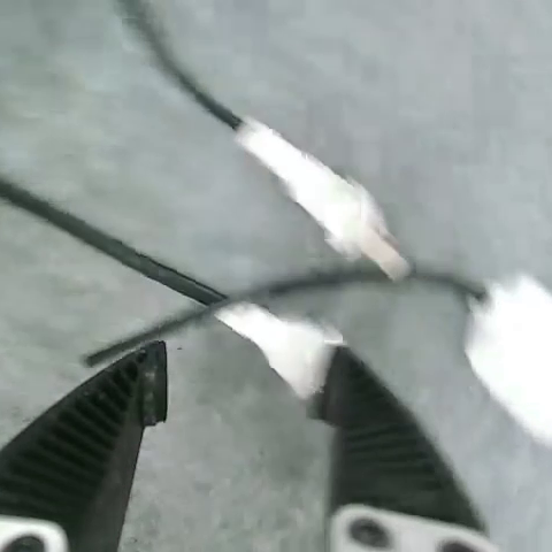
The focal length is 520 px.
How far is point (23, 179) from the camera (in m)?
0.141
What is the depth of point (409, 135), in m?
0.151
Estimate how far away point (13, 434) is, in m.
0.174
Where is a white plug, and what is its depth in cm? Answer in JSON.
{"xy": [299, 175], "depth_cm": 14.8}
